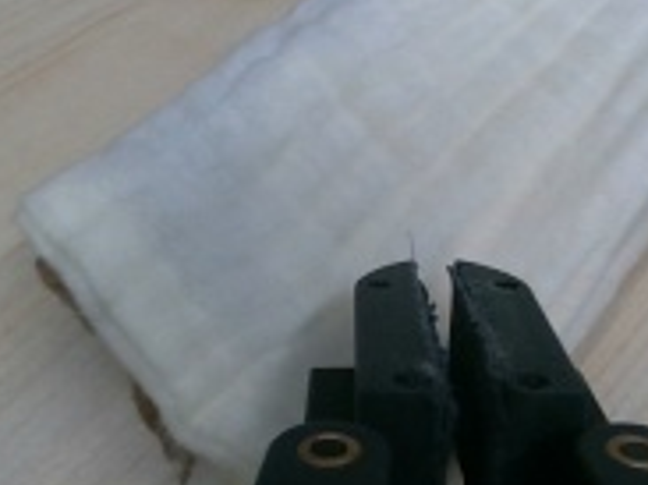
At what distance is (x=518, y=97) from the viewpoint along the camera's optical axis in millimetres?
130

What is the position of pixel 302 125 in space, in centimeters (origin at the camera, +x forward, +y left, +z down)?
(12.5, 0.3, -1.9)

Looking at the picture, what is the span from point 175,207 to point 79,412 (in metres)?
0.035

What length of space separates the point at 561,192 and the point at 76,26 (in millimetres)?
97

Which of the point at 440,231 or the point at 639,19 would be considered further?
the point at 639,19

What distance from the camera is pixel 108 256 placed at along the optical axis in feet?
0.344

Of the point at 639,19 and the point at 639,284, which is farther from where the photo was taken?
the point at 639,19

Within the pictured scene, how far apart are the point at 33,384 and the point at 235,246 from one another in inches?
1.56

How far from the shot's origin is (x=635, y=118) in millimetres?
138

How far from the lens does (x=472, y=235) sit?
11.2cm

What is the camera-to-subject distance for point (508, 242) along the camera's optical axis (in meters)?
0.112

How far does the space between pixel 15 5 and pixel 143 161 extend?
0.061 meters

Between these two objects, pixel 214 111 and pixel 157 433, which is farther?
pixel 214 111

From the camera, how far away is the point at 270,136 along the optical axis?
0.402 feet

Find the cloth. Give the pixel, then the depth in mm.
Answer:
(504,86), 132 mm

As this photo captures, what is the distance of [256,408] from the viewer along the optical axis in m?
0.095

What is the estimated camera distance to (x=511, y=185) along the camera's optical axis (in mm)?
118

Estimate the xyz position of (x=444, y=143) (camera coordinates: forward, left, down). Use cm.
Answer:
(12.3, -1.9, -1.6)
